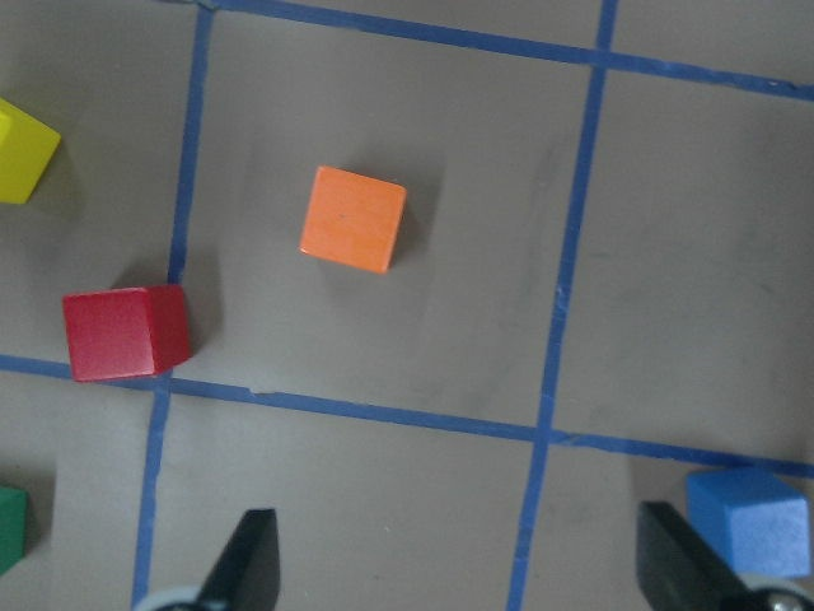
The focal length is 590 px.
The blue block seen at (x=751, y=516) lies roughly 265 mm from the fingertips.
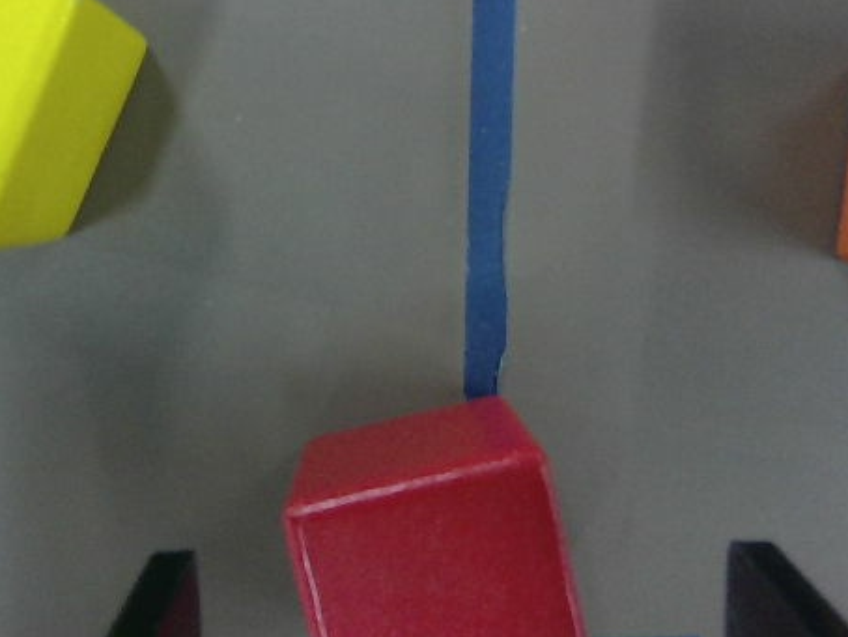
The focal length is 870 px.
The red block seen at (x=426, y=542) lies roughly 10 mm from the fingertips.
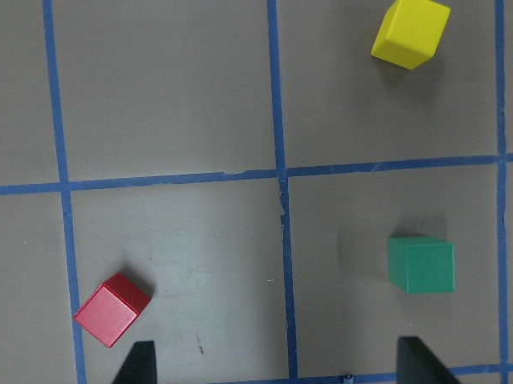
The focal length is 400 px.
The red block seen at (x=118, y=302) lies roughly 274 mm from the fingertips.
